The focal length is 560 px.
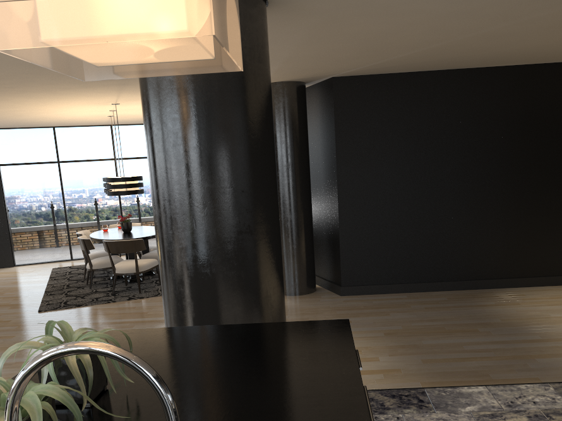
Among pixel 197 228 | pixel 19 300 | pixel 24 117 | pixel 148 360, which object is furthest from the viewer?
pixel 24 117

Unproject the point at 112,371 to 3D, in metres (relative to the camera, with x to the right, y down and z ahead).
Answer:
(-0.58, 0.55, 1.87)

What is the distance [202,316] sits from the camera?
334cm

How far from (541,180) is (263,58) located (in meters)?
4.77

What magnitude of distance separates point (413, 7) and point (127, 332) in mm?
2968

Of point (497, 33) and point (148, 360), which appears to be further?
point (497, 33)

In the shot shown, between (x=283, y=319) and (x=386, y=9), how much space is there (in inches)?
88.7

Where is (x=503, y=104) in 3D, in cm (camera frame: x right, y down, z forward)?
(270, -128, 687)

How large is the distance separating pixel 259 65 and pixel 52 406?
2.62 meters

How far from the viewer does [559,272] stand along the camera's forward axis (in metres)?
6.99

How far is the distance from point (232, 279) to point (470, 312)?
3629mm

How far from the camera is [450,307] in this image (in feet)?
20.7

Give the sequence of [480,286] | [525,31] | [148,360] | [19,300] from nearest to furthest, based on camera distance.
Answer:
1. [148,360]
2. [525,31]
3. [480,286]
4. [19,300]

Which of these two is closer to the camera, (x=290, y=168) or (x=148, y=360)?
(x=148, y=360)

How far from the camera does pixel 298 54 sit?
546 cm

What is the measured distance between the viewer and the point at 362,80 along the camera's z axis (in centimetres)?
695

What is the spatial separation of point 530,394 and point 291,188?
14.3 ft

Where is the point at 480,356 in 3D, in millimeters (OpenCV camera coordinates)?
(1725, 1258, 4659)

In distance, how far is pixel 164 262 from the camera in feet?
11.0

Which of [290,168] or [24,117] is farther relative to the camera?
[24,117]

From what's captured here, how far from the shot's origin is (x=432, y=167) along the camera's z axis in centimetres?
698

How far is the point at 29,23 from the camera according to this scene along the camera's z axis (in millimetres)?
1424

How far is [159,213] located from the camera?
3341 mm
